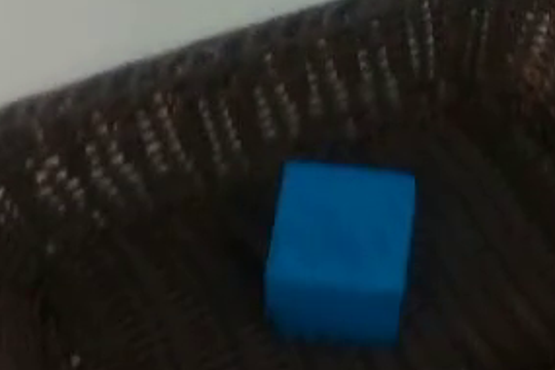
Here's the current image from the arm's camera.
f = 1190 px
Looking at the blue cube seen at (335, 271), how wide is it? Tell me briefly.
Around 4.8 cm across.
